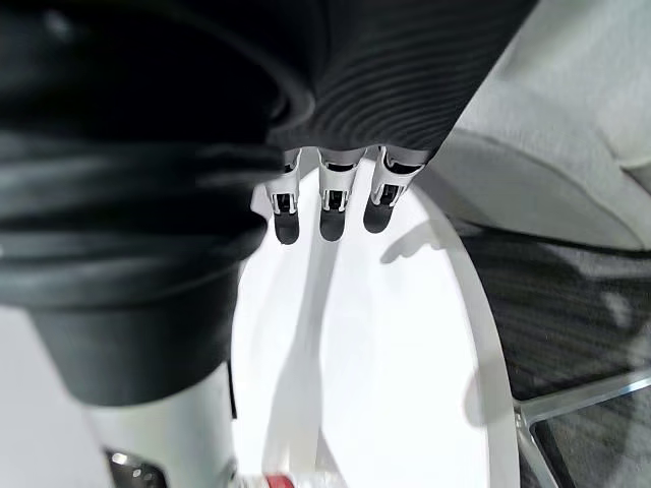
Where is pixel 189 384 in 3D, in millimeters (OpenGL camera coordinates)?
(-27, -28, -66)

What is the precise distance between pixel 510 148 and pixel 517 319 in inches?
21.38

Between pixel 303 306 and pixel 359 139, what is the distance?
0.933 feet

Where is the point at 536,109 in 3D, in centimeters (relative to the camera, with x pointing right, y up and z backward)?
(19.7, 13.1, -26.9)

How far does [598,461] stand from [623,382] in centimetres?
13.7

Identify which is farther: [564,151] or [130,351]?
[564,151]

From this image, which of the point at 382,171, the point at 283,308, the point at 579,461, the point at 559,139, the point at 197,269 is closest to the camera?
the point at 197,269

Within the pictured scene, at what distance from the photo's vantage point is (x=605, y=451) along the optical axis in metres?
0.48

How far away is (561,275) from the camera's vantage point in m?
0.61

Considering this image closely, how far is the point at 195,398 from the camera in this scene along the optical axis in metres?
0.07

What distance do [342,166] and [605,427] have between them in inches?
26.86

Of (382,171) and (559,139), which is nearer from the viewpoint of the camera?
(382,171)

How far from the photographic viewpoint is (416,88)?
0.06 m

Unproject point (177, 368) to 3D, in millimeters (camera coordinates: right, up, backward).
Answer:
(-28, -23, -62)

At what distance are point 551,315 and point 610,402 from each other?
168 mm

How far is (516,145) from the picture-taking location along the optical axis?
25.7cm

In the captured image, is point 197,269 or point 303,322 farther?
point 303,322

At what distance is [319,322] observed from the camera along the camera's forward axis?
1.052 ft

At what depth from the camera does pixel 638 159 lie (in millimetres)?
276

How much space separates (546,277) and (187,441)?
0.76 metres

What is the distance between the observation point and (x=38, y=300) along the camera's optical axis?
4.6 centimetres

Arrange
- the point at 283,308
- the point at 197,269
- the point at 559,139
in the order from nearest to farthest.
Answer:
the point at 197,269, the point at 559,139, the point at 283,308

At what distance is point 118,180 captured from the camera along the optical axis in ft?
0.14
